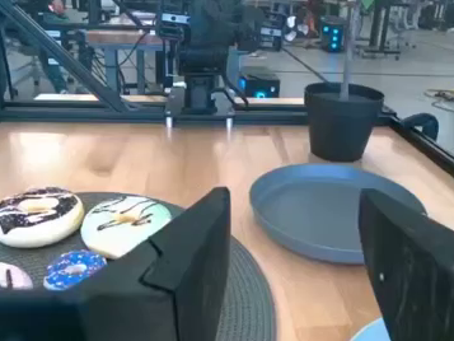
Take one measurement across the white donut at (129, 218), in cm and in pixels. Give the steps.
Real span ≈ 8.1 cm
Opposite edges: (88, 246), (153, 199)
Span in pixels = √((153 − 88)² + (246 − 199)²) = 80 px
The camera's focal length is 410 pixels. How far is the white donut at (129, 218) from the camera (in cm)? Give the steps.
Depth = focal length × real span / span in pixels = 410 × 8.1 / 80 = 41.5 cm
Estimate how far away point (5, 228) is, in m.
0.370
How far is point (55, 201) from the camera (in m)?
0.411
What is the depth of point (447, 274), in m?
0.066
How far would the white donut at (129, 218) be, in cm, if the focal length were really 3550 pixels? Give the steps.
Depth = focal length × real span / span in pixels = 3550 × 8.1 / 80 = 359.4 cm
